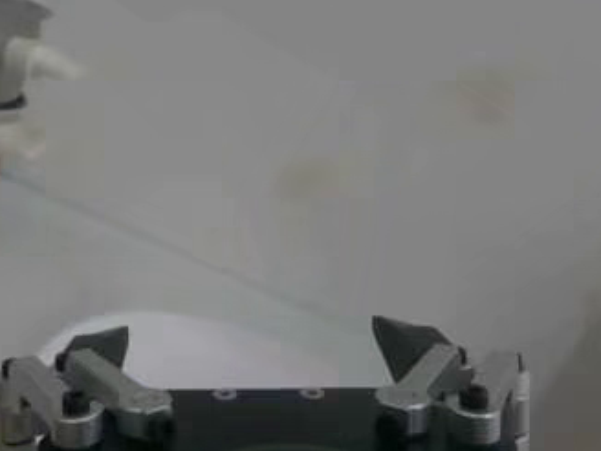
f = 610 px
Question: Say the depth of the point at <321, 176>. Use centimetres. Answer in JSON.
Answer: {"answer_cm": 72.0}

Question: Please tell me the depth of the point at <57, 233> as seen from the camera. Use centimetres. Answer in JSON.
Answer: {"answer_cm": 62.1}

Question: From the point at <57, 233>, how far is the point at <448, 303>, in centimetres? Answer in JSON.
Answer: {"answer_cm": 45.9}

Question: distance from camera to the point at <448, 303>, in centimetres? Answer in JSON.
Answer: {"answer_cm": 75.1}

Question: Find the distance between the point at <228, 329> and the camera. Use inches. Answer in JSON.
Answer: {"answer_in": 20.9}

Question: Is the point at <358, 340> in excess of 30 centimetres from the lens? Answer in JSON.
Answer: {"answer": true}

